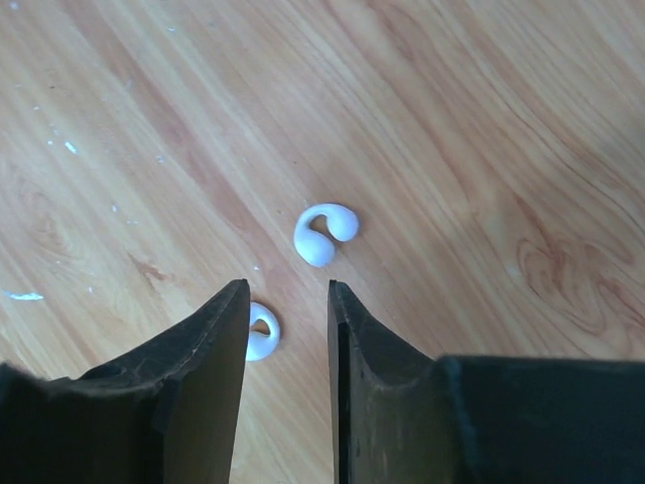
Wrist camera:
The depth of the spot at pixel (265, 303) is 20.7 cm.
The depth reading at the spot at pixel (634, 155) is 15.0 cm.
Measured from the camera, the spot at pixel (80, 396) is 4.2 cm away.
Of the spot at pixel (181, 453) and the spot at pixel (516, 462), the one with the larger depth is the spot at pixel (181, 453).
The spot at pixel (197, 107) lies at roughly 18.8 cm from the camera.
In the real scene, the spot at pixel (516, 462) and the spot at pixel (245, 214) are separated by 17.6 cm, point to point.
